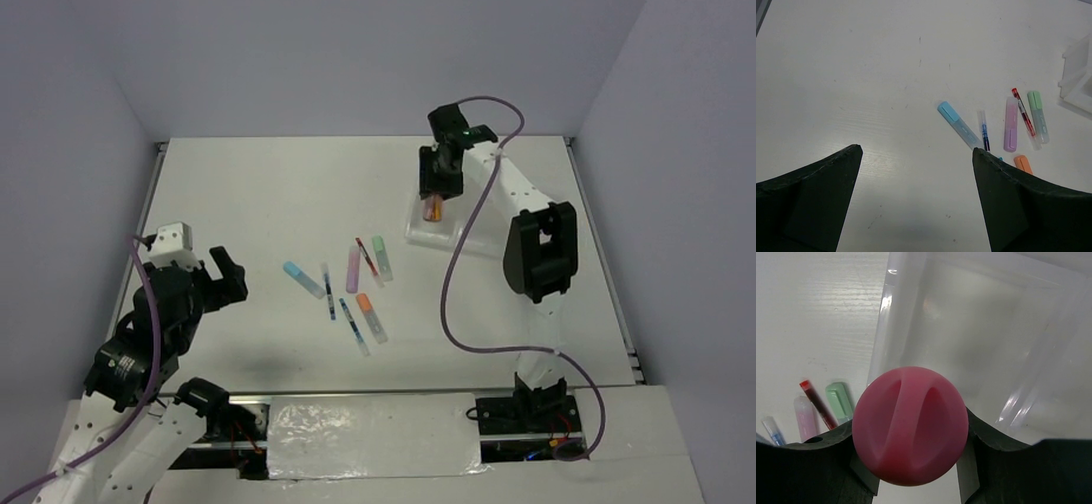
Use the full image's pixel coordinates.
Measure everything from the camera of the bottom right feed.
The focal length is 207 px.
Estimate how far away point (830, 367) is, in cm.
26.0
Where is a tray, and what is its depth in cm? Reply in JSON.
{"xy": [879, 346], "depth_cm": 24.0}
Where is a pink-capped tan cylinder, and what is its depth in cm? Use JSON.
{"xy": [909, 426], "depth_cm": 7.2}
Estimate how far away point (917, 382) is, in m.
0.08
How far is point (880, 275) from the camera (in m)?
0.21
